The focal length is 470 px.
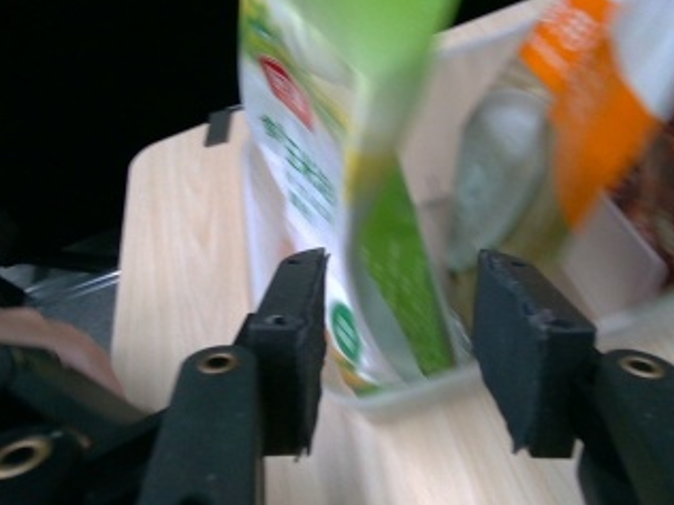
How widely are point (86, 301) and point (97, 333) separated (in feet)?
0.414

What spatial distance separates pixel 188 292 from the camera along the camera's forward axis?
31.5 cm

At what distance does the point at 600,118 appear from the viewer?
123mm

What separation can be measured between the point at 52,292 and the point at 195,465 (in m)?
1.480

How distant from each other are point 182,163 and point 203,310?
15.7cm

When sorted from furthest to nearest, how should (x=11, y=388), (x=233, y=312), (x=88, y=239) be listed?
(x=88, y=239) > (x=233, y=312) > (x=11, y=388)

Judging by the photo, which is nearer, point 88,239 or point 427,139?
point 427,139

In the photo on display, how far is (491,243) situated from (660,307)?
67mm

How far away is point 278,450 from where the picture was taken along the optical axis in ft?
0.258

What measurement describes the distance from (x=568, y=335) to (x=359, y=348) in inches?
4.52

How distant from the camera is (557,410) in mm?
74

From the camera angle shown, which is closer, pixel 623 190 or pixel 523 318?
pixel 523 318

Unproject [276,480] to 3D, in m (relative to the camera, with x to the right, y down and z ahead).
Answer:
(-0.029, 0.111, 0.227)

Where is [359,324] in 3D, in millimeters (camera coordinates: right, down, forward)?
(8, 27, 171)

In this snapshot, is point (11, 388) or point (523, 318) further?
point (11, 388)

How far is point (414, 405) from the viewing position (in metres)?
0.228

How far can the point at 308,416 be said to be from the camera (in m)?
0.079

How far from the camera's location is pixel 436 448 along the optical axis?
214 mm

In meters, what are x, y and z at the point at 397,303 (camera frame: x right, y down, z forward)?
(0.023, 0.019, 0.174)

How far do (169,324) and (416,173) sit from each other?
18.5 cm

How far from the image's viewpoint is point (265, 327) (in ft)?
0.244

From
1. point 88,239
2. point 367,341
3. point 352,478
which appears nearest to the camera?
point 367,341

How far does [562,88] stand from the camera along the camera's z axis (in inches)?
6.88
